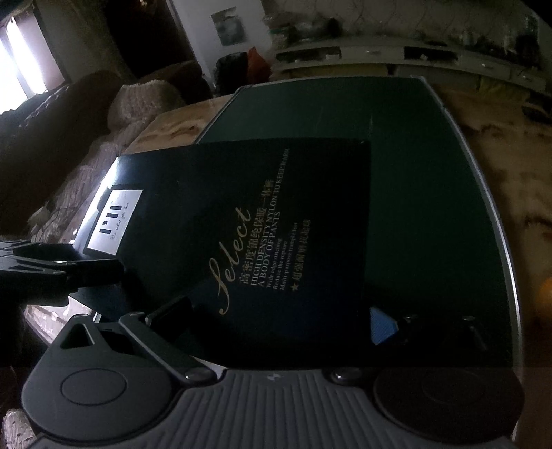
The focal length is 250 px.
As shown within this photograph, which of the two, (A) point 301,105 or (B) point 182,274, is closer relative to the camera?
(B) point 182,274

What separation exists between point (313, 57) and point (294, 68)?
6.56 inches

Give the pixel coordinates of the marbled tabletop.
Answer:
(511,145)

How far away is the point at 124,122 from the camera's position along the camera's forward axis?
1.208m

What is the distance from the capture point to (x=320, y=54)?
1469 mm

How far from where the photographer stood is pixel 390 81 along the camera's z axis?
1.735 ft

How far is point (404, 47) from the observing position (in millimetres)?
1207

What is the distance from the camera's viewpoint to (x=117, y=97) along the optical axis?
1.222 m

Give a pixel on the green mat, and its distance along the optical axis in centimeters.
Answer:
(431,207), 28.2 centimeters

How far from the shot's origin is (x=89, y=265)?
0.142 m

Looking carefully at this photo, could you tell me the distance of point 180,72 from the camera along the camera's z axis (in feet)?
4.051

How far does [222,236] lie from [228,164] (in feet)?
0.179

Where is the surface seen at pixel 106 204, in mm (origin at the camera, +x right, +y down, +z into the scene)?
(-157, -31, 206)

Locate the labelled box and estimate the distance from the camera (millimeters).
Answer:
(114,221), 192 millimeters

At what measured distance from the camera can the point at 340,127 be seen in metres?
0.435

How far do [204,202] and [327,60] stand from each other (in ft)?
6.040

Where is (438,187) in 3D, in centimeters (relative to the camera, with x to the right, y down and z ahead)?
(22.8, -6.9, 29.7)

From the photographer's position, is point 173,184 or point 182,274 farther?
point 173,184

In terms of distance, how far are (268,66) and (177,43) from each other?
95.6cm

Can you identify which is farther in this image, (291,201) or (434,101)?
(434,101)
